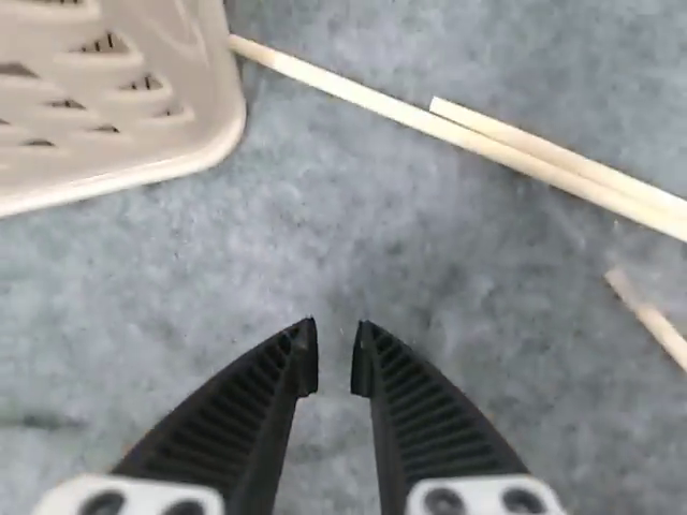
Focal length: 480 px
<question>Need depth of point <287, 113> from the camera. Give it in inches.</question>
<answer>5.9</answer>
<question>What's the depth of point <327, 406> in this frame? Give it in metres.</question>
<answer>0.142</answer>
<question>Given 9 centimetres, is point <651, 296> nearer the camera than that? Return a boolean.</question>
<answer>false</answer>
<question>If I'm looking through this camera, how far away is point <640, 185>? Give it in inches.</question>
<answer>5.6</answer>
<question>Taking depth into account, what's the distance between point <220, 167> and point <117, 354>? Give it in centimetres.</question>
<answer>6.4</answer>
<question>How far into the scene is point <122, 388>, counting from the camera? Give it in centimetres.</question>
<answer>14.4</answer>
